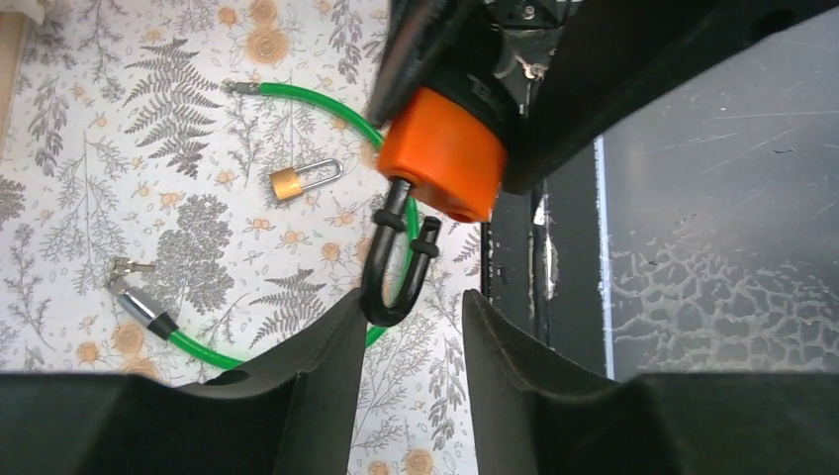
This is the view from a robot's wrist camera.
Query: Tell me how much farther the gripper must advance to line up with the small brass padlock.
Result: Something like 23.8cm.
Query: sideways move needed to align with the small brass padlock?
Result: 13.4cm to the left or so.
